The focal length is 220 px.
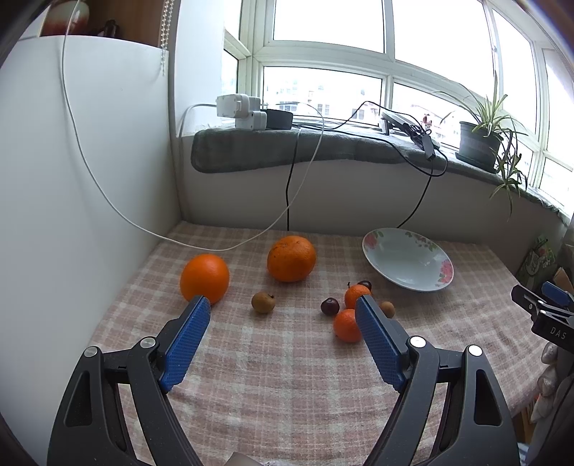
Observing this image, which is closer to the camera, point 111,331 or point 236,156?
point 111,331

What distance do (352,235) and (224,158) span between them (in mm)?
311

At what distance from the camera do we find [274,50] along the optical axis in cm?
81.1

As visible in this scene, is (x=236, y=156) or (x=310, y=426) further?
(x=236, y=156)

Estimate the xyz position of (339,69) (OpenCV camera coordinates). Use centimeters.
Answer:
(29.8, -90.1, 88.4)

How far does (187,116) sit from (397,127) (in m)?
0.629

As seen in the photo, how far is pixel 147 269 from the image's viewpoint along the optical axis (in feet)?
1.073

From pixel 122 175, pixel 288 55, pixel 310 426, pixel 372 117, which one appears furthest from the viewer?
pixel 372 117

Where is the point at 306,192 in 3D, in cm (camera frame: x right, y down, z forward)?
(4.5, -9.1, 42.5)

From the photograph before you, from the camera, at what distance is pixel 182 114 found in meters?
0.389

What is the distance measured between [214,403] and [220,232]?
329mm

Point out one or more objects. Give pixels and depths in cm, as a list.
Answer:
- small brown fruit (263, 302): 27.4 cm
- large orange (204, 277): 26.0 cm
- dark cherry (330, 307): 27.4 cm
- small tangerine (345, 324): 23.2 cm

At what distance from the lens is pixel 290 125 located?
0.420 metres

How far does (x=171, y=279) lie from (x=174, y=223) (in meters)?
0.182

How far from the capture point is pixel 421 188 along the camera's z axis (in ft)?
1.307

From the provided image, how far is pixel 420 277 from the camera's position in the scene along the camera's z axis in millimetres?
333

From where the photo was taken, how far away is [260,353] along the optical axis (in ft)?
0.739

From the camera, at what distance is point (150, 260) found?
1.143ft
